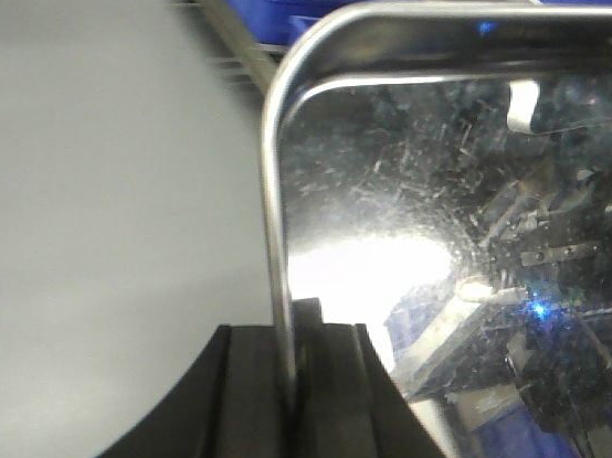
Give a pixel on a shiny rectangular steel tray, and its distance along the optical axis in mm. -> [439, 238], 188 millimetres
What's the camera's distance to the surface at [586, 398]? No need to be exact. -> 215 millimetres
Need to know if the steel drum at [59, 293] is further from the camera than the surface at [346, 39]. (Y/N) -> I don't see any steel drum in this image.
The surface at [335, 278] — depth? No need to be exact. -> 179 millimetres
